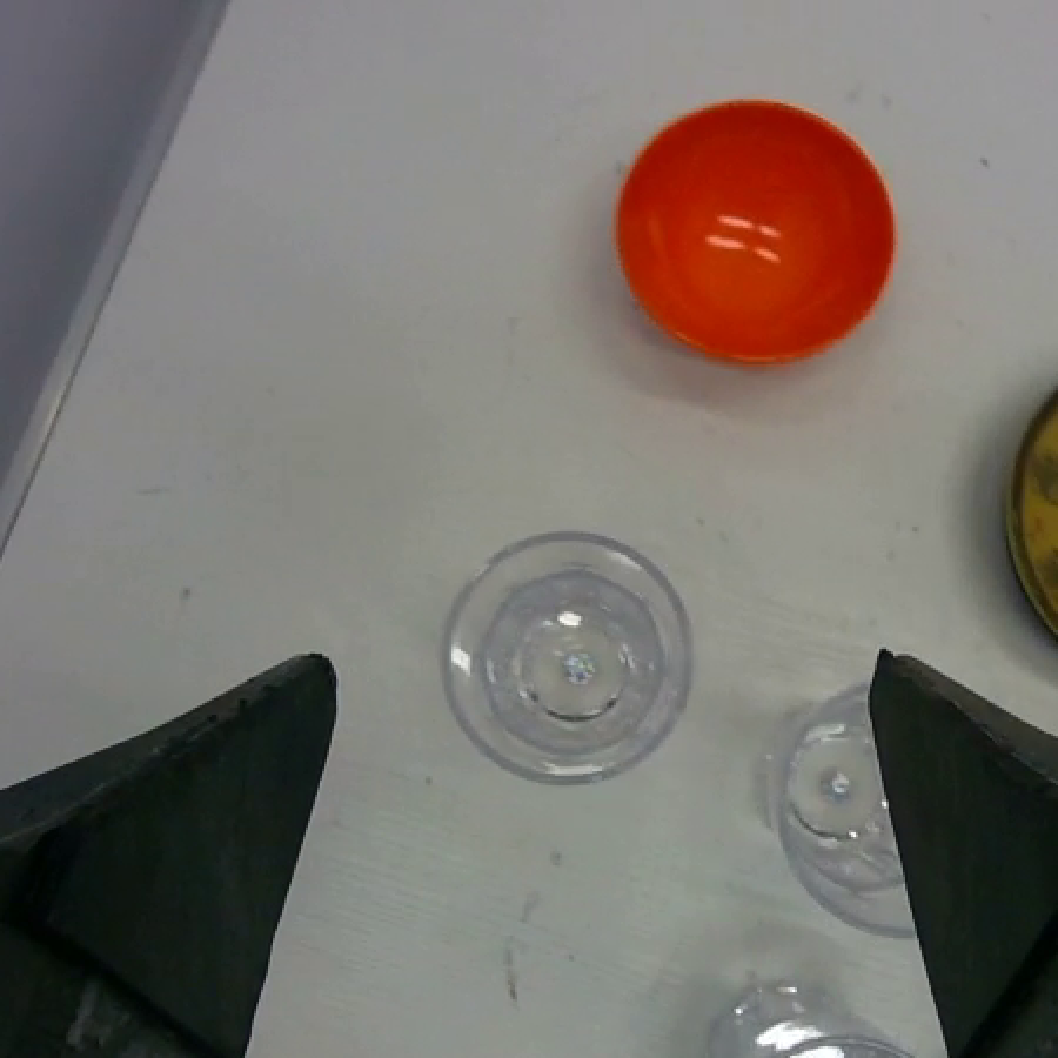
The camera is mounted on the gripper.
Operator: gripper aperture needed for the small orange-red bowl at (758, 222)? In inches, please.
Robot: 4.4
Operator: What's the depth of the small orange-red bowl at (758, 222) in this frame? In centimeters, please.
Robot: 39.0
